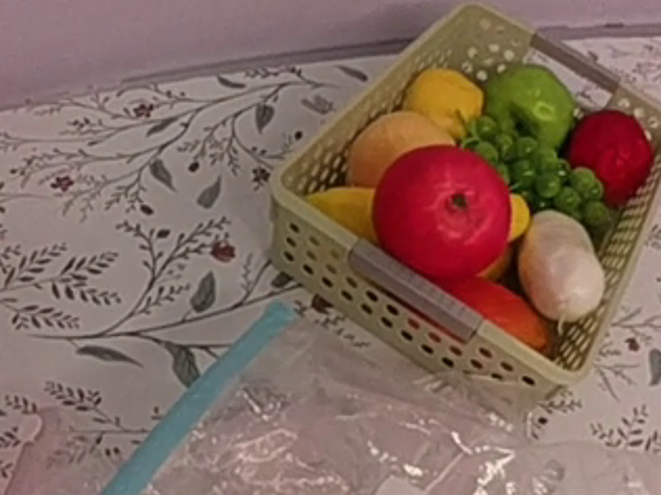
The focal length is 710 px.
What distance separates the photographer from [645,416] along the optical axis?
0.449m

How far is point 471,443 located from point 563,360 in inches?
4.08

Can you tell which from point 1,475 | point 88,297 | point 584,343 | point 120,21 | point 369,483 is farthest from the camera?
point 120,21

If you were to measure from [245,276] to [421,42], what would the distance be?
0.705ft

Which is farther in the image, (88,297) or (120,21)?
(120,21)

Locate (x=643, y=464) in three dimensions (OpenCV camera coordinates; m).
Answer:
(0.206, 0.141, 0.423)

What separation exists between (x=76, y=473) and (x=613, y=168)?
1.366 ft

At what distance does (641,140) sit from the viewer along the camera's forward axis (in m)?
0.505

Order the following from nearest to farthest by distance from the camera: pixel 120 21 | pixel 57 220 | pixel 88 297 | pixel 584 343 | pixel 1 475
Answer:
pixel 1 475
pixel 584 343
pixel 88 297
pixel 57 220
pixel 120 21

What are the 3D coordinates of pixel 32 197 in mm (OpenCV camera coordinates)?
(-208, -36, 468)

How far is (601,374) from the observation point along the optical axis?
0.463 m

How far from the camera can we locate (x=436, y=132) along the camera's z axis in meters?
0.466

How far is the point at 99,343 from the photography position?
1.355 feet

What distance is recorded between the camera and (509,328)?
401 mm

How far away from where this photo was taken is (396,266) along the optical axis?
1.246ft

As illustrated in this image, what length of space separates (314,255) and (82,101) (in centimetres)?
24.3

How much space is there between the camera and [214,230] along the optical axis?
47.7 centimetres

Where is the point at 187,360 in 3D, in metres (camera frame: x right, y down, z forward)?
(-0.086, 0.068, 0.418)

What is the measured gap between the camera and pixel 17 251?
17.33 inches

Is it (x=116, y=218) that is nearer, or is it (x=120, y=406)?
(x=120, y=406)

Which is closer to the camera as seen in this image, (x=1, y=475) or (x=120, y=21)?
(x=1, y=475)

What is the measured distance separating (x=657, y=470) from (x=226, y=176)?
0.363 meters

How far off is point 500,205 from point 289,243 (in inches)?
5.25
